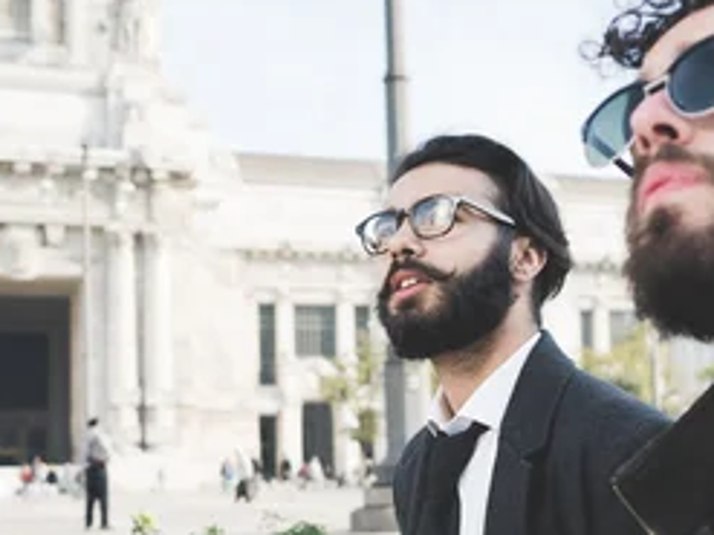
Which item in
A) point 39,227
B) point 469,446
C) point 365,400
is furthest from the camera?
point 365,400

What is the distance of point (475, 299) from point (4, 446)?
65218 millimetres

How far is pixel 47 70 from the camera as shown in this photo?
5123cm

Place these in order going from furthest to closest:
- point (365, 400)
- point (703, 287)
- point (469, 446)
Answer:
point (365, 400), point (469, 446), point (703, 287)

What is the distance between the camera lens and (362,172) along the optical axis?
229 ft

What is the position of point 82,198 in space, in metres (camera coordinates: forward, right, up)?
(49.00, -12.27, 2.99)

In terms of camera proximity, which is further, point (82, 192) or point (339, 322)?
point (339, 322)

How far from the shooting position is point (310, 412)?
211 feet

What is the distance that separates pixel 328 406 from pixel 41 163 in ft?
77.2

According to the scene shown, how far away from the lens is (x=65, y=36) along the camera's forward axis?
58651mm

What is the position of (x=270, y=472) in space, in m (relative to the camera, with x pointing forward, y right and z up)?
(63.10, -5.23, -12.45)

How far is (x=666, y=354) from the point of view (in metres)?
63.3

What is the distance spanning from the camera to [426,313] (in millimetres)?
2473

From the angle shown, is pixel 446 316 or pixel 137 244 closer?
pixel 446 316

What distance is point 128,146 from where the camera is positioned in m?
49.9

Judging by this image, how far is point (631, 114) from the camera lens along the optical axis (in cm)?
170

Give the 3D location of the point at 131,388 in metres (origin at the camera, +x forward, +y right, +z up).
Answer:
(47.65, -10.06, -5.52)

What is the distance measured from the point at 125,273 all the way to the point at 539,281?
156 ft

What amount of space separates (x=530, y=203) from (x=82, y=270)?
48.4 meters

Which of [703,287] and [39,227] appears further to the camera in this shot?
[39,227]

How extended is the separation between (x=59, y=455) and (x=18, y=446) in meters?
7.27

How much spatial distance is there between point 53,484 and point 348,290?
23819mm

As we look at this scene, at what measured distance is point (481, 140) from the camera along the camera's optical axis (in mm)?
2644
